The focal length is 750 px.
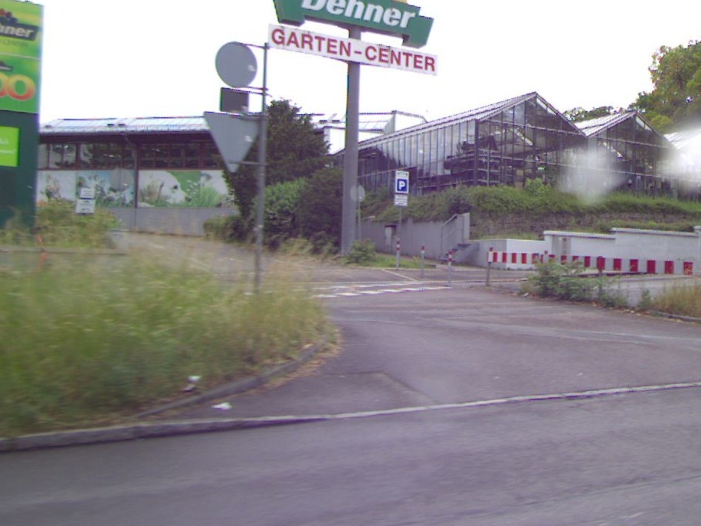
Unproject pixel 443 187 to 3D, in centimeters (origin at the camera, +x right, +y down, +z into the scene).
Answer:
(399, -307, 3157)

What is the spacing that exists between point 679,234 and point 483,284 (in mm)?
15224

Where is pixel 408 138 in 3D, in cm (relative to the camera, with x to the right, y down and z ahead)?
(288, -583, 3651)

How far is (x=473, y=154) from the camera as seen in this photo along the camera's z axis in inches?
1234

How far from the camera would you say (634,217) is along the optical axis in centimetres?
2903

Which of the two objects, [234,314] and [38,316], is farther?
[234,314]

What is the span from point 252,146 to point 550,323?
519cm

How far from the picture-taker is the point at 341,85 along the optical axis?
28.3m

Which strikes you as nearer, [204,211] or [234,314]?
[234,314]

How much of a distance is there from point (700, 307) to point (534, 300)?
3.07m

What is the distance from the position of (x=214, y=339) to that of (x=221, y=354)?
167mm

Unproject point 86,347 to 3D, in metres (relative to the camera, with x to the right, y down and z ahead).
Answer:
(-2.25, 0.69, 6.93)

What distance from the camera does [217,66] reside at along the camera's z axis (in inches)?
394

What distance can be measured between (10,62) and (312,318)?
15.6m

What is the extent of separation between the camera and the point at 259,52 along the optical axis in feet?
33.3

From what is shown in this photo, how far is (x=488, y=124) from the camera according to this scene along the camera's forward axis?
119 feet

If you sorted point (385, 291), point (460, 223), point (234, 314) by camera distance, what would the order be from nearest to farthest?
point (234, 314) < point (385, 291) < point (460, 223)

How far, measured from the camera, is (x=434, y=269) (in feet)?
75.2

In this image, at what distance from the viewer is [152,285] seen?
7997mm

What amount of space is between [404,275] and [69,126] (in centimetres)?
3672

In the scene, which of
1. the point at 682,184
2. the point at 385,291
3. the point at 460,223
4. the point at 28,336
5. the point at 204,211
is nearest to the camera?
the point at 28,336

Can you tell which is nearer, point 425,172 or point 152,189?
point 425,172

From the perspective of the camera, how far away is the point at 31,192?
21.8 m
